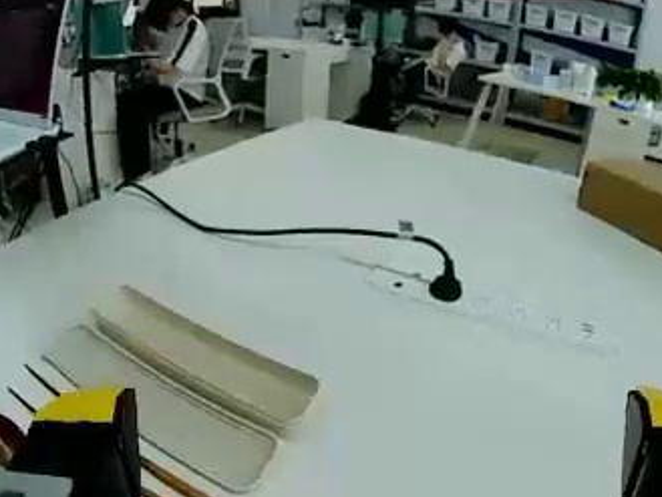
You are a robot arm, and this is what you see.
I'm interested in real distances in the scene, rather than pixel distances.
[INFO] d(the spot at pixel (x=387, y=21), the spot at pixel (x=552, y=131)): 2.24 m.
[INFO] distance to the spot at pixel (x=33, y=192) minus distance to the spot at pixel (x=87, y=258): 1.62 m.
[INFO] estimated depth of the spot at pixel (x=387, y=21): 3.77 m.
[INFO] the spot at pixel (x=284, y=65) z-depth: 3.45 m.
[INFO] estimated depth of the spot at pixel (x=180, y=298): 0.43 m.
[INFO] the spot at pixel (x=294, y=491) / the spot at pixel (x=284, y=65) distance: 3.66 m.
[INFO] the spot at pixel (x=552, y=131) camera distance: 4.24 m.
[INFO] spatial distance the spot at pixel (x=33, y=192) to the spot at pixel (x=180, y=298): 2.37 m.
